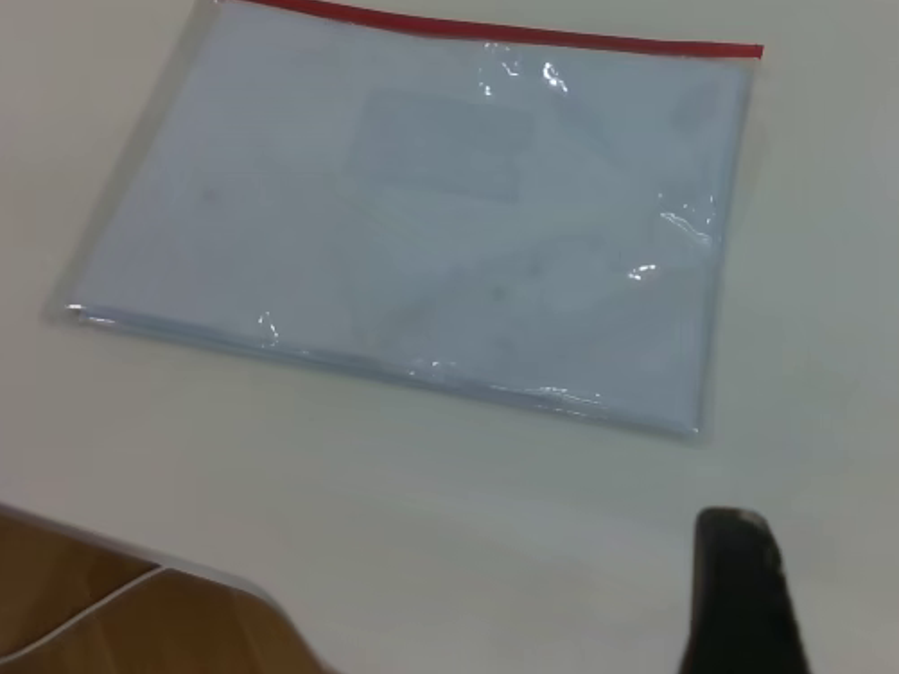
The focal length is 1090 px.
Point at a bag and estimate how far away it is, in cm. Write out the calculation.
Location: (426, 205)
Endpoints: (125, 150), (726, 242)
Size in the image = √((726 - 125)² + (242 - 150)²) = 608 px
Real size ≈ 31.5 cm
Distance = focal length · real size / size in the image = 1090 · 31.5 / 608 = 56.5 cm
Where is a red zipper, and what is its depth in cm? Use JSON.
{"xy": [483, 27], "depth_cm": 62.7}
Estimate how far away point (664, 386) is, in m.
0.513
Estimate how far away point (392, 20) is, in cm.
62.7
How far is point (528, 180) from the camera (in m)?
0.573
